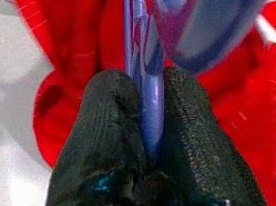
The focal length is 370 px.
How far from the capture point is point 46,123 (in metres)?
0.25

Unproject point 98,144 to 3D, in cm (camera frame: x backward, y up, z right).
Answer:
(-6.5, -0.7, -0.7)

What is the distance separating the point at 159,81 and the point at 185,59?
1.4cm

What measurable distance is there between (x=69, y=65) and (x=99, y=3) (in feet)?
0.16

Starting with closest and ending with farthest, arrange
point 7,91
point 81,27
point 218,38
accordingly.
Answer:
point 218,38 < point 81,27 < point 7,91

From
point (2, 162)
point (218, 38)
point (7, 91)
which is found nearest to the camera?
point (218, 38)

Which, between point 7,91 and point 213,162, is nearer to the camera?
point 213,162

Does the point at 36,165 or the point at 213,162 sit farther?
the point at 36,165

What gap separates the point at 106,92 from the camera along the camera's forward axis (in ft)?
0.25

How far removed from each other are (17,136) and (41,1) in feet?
0.32

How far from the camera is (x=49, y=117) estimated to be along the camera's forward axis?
0.818 ft

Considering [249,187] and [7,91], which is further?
[7,91]

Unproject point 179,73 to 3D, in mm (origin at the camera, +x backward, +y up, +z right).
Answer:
(-79, 6, 9)

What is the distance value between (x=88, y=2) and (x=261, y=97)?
4.26 inches

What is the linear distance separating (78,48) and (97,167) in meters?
0.16

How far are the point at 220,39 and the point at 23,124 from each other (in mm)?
231

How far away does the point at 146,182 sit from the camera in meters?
0.07

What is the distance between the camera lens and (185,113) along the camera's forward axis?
2.78 inches

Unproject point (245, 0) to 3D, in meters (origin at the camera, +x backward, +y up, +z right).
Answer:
(-0.051, 0.014, 0.015)

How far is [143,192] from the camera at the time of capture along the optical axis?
6.4 centimetres

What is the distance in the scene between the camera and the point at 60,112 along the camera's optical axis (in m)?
0.25

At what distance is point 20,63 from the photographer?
310mm

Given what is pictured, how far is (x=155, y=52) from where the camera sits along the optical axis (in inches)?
2.80
